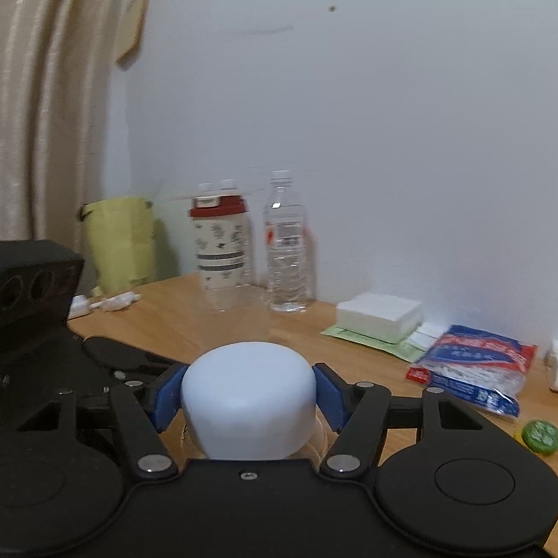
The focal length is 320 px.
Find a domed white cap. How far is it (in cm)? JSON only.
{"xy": [249, 398], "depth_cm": 11.1}
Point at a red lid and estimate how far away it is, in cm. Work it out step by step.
Position in the image: (230, 204)
Endpoints: (191, 208), (245, 204)
Apparent size = sqrt((245 - 191)^2 + (208 - 204)^2) = 54 px
True size ≈ 7.6 cm
Distance = focal length * true size / apparent size = 320 * 7.6 / 54 = 45.0 cm
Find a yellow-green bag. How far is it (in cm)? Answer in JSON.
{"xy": [118, 223], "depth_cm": 69.4}
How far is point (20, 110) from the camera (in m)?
0.697
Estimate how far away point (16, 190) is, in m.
0.776
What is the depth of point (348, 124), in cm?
40.1
